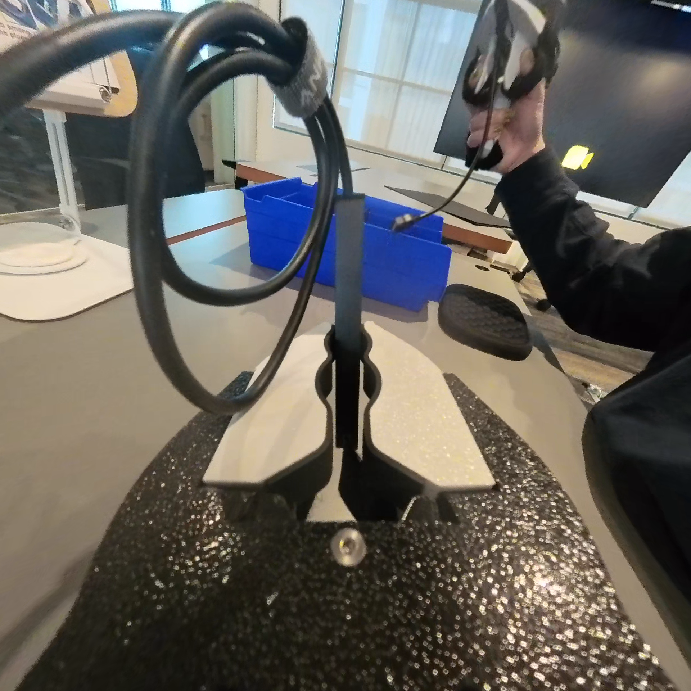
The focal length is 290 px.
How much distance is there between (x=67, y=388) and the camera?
0.209 meters

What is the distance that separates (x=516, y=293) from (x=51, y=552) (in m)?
0.692

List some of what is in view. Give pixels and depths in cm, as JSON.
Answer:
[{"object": "grey table", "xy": [75, 411], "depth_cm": 19.6}, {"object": "blue bin", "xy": [394, 267], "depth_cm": 39.1}]

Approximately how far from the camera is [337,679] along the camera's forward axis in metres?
0.037

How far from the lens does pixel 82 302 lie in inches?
11.09

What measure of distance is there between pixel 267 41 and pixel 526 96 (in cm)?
44.2

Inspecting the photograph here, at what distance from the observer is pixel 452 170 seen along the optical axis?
352.0cm

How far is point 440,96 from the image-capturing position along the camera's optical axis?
3.216m

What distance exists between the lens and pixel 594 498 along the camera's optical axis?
0.227m

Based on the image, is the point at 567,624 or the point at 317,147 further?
the point at 317,147

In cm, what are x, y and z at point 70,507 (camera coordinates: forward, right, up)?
(15.3, -14.5, -8.6)

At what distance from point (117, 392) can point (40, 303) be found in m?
0.145

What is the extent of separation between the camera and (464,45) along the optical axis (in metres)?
2.958

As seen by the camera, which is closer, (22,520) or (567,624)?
(567,624)

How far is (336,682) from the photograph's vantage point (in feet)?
0.121

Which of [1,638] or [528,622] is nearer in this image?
[528,622]

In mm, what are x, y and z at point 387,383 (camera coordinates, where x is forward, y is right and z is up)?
(91, 13, -12)
